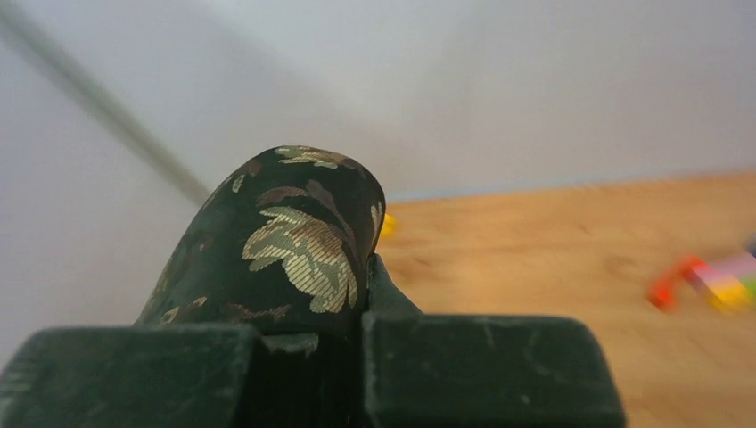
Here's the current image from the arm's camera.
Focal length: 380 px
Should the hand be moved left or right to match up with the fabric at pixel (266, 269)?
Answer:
Left
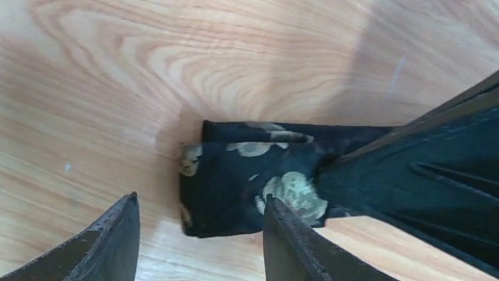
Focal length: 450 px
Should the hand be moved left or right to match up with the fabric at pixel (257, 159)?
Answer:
Right
